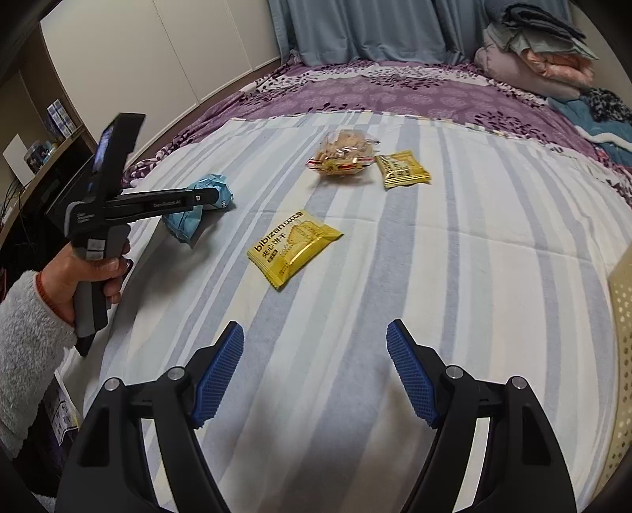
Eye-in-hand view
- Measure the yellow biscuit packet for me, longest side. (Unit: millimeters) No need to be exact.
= 74
